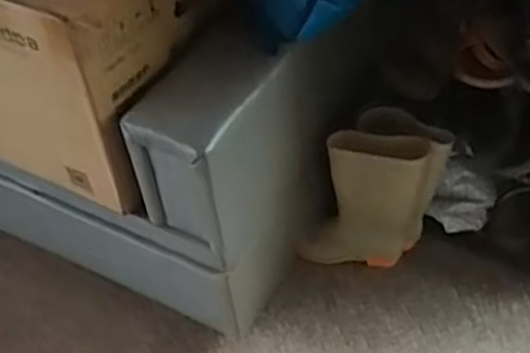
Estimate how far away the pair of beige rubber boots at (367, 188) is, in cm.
129.9
